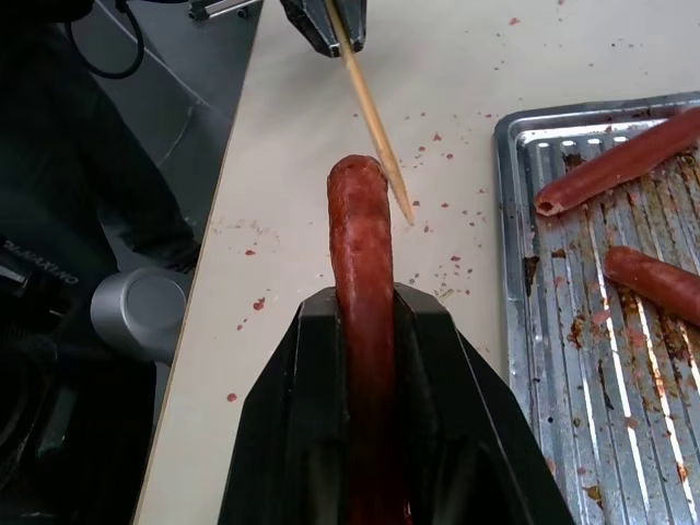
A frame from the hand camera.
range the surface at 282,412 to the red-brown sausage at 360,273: 32 millimetres
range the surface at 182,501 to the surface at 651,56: 347 millimetres
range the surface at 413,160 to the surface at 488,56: 104 millimetres
